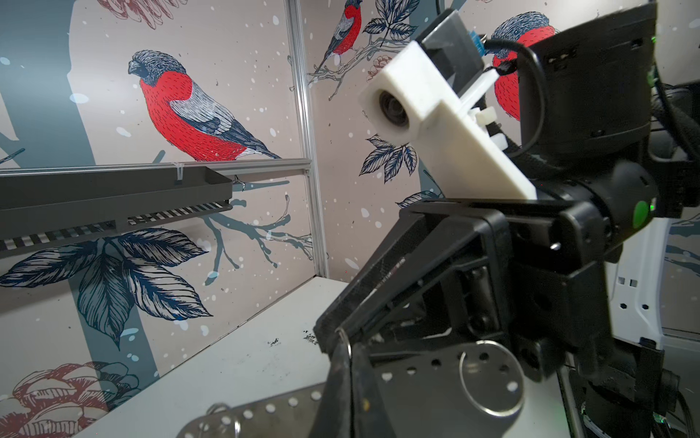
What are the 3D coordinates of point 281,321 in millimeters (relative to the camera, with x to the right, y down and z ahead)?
(-187, 283, 691)

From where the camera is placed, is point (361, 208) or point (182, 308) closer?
point (182, 308)

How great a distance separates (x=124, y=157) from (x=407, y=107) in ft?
2.119

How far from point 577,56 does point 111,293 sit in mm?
741

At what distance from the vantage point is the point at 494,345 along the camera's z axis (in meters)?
0.103

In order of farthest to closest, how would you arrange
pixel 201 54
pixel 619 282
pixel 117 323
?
1. pixel 201 54
2. pixel 117 323
3. pixel 619 282

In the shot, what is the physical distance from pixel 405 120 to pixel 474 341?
0.097 m

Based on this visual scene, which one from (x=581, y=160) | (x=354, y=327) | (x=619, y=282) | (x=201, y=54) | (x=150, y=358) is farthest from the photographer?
(x=201, y=54)

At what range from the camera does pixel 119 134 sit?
0.508 m

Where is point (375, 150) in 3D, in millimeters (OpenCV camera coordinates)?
(87, -187, 783)

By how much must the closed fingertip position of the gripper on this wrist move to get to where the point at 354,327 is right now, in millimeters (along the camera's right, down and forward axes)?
(3, -8, 6)

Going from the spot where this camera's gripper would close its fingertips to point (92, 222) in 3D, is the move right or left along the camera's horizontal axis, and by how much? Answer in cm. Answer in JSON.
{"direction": "left", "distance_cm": 37.2}

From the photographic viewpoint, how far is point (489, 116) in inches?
4.90

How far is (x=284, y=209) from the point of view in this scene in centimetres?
87.5

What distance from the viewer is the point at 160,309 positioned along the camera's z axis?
570mm

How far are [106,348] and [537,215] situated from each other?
0.728 meters

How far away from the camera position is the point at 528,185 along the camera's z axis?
10.9cm

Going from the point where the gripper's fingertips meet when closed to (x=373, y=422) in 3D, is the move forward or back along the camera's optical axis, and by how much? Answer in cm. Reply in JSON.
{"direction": "back", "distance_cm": 3.3}

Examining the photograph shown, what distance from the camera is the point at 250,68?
2.460 feet

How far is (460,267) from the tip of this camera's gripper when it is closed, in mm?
56

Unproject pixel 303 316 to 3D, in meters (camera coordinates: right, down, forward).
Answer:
(-0.128, 0.276, 0.706)

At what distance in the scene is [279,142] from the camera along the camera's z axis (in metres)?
0.847

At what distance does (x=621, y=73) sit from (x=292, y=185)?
33.52 inches

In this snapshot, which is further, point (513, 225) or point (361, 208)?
point (361, 208)

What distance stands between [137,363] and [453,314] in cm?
70.2

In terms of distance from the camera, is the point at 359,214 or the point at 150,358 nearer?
the point at 150,358

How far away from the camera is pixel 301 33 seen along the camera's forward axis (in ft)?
2.803
